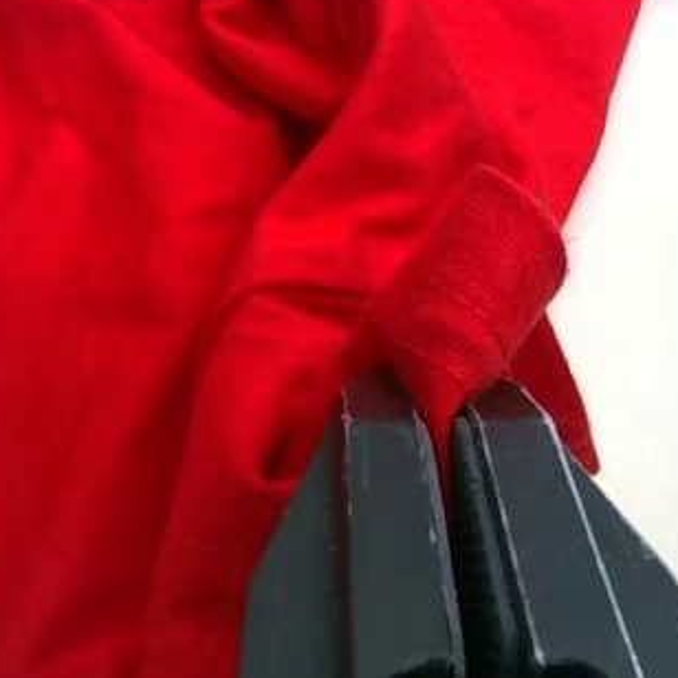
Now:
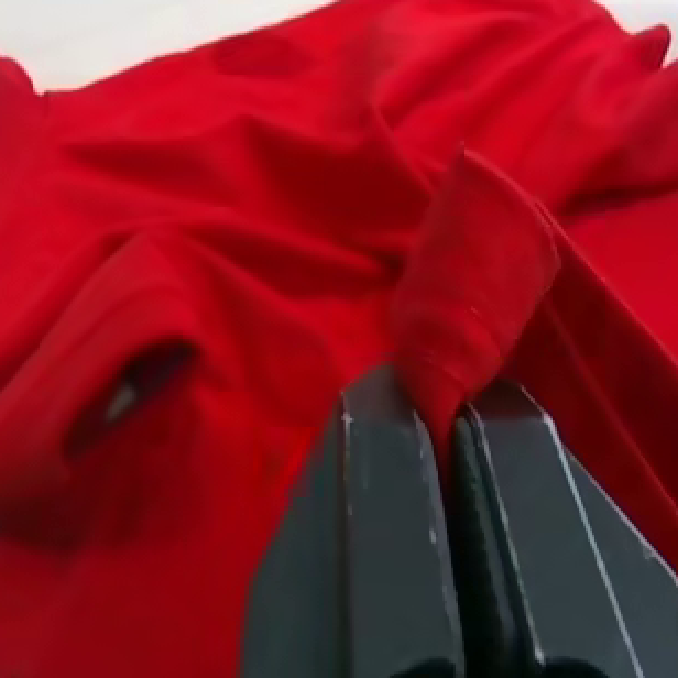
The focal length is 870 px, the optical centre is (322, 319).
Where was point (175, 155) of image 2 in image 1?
out of view
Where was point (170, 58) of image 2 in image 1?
out of view
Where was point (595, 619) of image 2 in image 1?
on the gripper
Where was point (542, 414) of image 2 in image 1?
on the gripper
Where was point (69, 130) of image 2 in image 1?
out of view
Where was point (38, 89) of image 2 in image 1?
out of view
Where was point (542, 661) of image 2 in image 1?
on the gripper
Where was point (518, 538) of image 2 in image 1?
on the gripper
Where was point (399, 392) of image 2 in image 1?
on the gripper
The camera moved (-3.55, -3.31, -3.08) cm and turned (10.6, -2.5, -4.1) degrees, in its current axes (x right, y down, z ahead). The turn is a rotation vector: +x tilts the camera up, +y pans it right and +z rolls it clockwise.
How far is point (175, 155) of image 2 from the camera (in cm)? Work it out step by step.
Match in image 1: out of view, so can't triangulate
Estimated depth ≈ 26.3 cm
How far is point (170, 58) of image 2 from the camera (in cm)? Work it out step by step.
Match in image 1: out of view, so can't triangulate
Estimated depth ≈ 32.0 cm
